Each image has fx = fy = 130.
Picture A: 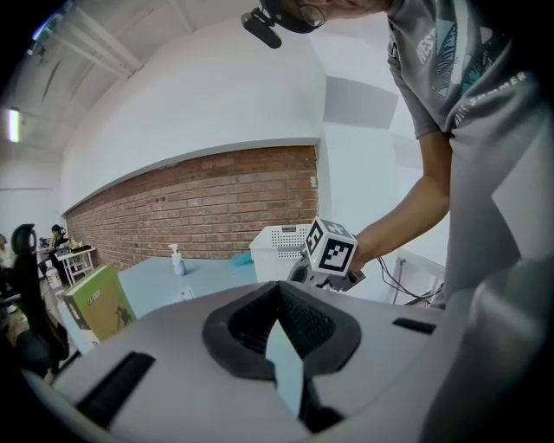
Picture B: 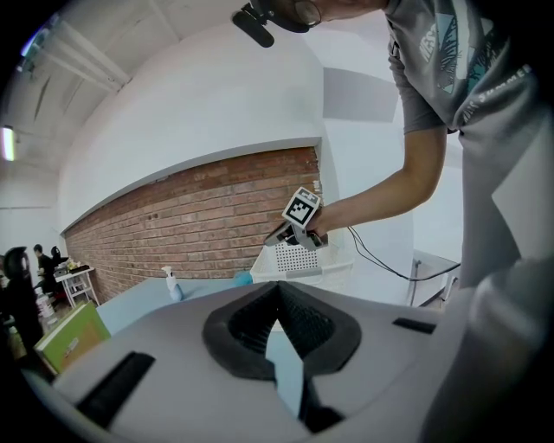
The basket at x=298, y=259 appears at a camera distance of 60.3 cm.
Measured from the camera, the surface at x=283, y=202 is 67.1 cm away.
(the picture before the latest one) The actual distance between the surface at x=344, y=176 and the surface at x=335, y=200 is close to 12.3 cm.
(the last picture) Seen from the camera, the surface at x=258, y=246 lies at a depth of 69.0 cm.
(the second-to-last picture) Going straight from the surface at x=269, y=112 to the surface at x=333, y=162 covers 41.4 cm.
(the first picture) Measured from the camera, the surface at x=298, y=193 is 74.3 cm away.
